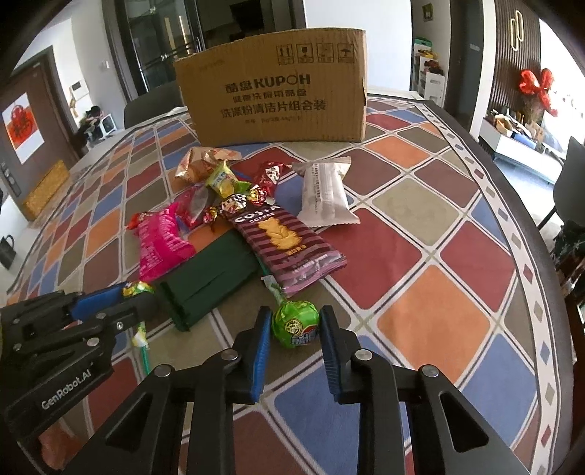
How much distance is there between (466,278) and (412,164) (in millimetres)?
149

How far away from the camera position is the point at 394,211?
0.178 m

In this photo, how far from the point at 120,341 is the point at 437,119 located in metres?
0.566

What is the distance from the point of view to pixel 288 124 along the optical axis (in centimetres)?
24.8

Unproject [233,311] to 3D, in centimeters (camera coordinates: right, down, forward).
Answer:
(-4.1, 3.9, 13.9)

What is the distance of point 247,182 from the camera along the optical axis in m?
0.184

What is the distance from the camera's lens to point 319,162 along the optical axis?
0.178 m

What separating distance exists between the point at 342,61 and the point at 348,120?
2.97 inches

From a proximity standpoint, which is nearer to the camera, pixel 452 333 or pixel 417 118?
pixel 452 333

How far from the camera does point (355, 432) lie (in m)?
0.087

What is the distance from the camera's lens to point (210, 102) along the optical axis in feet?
0.743

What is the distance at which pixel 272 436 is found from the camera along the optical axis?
0.091 m

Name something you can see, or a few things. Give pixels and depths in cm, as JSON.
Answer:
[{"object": "white wrapped snack", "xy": [325, 191], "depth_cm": 16.3}, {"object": "brown striped biscuit pack", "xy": [289, 242], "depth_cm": 14.4}]

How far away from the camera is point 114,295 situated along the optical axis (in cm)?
12.1

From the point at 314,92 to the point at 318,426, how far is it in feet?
0.963

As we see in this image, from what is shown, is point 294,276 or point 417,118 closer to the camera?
point 294,276

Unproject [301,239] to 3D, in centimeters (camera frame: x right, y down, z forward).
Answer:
(0.4, -0.8, 14.6)
